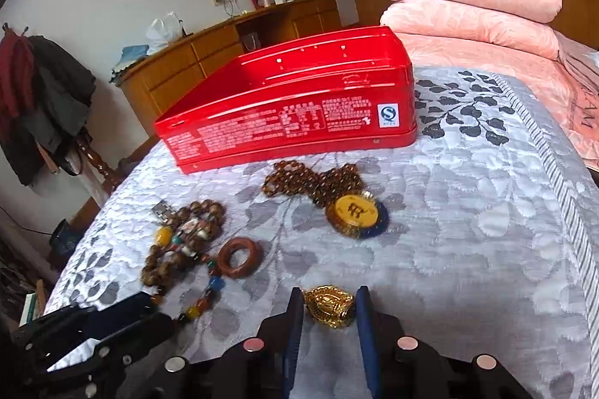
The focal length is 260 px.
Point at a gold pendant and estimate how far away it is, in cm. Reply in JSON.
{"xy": [331, 306], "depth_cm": 12.0}
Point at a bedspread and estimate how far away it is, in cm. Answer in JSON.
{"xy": [501, 236], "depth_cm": 13.1}
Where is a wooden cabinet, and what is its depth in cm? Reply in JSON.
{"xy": [227, 51], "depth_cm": 138.8}
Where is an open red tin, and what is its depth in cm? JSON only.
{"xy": [286, 119], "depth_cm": 19.3}
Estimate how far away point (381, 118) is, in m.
0.183
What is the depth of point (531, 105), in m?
0.214
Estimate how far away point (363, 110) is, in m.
0.180
